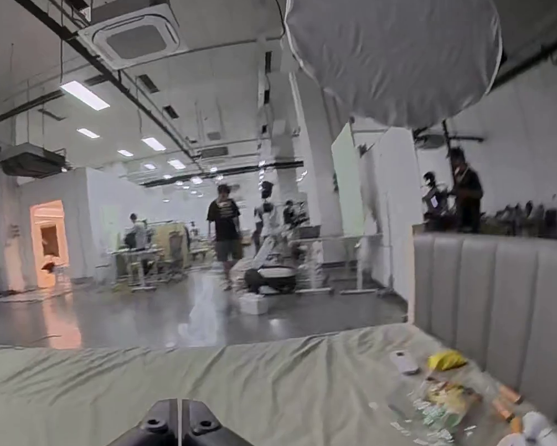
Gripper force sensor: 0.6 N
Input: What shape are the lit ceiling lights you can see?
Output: Long, thin rectangles
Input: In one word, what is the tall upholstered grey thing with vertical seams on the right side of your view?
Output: Headboard
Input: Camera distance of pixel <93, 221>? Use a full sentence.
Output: Pixel <93, 221> appears at a camera distance of 5.50 metres.
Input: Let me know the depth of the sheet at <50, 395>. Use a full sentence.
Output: The sheet at <50, 395> has a depth from the camera of 0.61 metres.
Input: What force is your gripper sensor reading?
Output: 0.6 N
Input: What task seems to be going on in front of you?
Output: It looks like small items scattered on a sheet-covered surface are to be picked up or tidied.
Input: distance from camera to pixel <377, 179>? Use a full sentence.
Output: The camera is separated from pixel <377, 179> by 3.68 metres.
